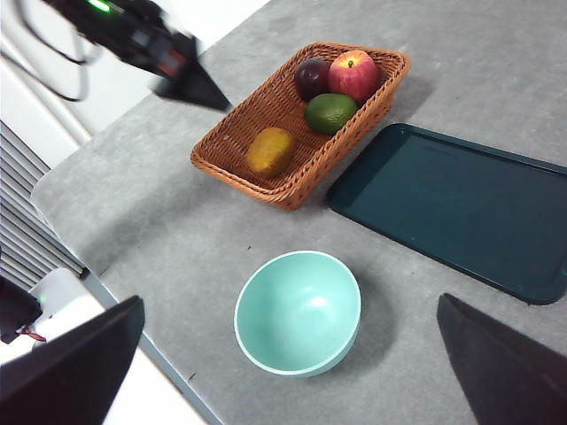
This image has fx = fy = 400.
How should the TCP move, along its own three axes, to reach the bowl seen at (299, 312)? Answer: Right: 0.008 m, down: 0.174 m, forward: 0.242 m.
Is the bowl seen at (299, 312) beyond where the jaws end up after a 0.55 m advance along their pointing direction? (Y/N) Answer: N.
